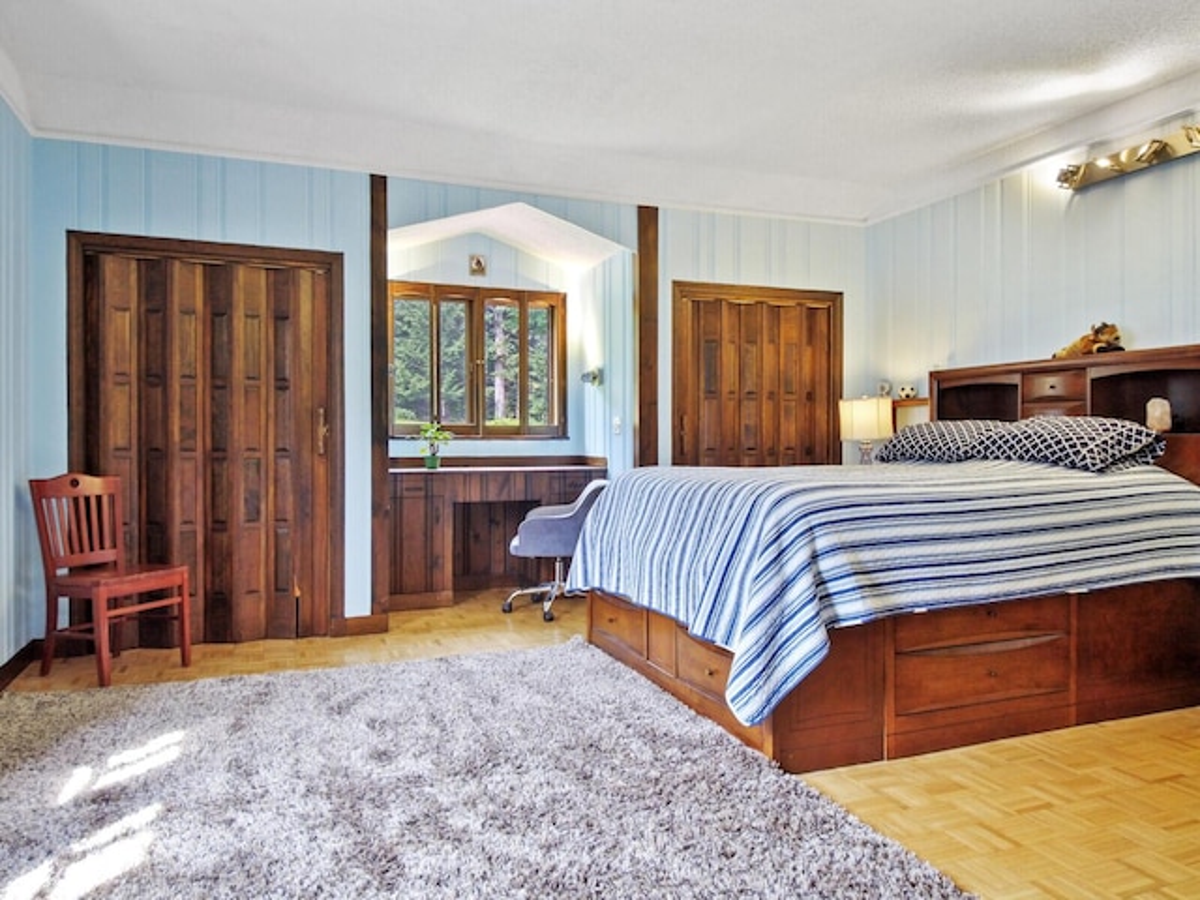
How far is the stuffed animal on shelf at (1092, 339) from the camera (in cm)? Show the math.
Opposite edges: (1051, 356), (1123, 345)
True size ~ 33.9 cm
Size in pixels = sqrt((1123 - 1051)**2 + (356 - 345)**2) = 73 px
Focal length ~ 850 px
Depth = focal length * true size / size in pixels = 850 * 33.9 / 73 = 394.7 cm
